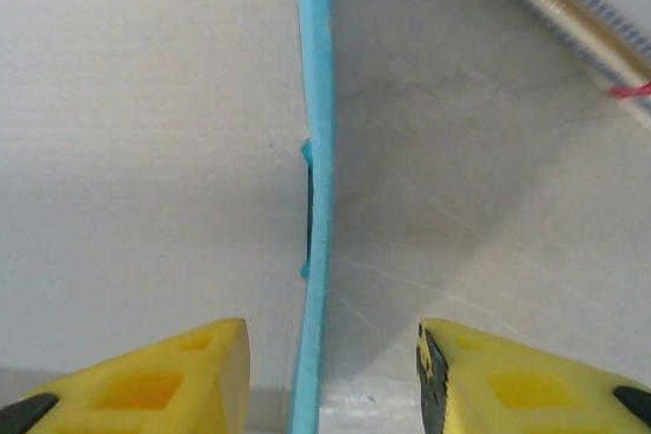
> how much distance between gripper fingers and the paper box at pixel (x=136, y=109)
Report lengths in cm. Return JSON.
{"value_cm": 8.8}
